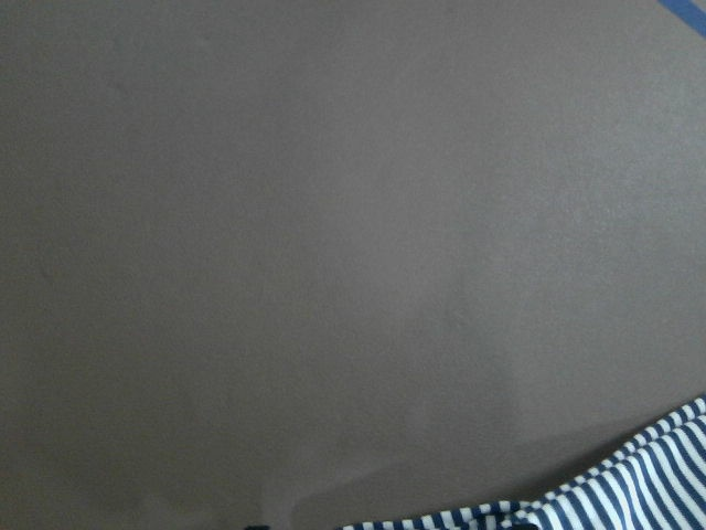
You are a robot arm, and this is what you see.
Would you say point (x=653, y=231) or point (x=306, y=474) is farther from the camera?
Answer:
Point (x=653, y=231)
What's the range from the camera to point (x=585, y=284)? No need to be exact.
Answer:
7 in
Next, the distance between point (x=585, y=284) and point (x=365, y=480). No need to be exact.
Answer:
4 in
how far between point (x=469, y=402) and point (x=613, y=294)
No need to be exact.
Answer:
3 in
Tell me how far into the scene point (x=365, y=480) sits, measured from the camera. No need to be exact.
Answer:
7 in
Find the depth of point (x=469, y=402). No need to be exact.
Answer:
7 in
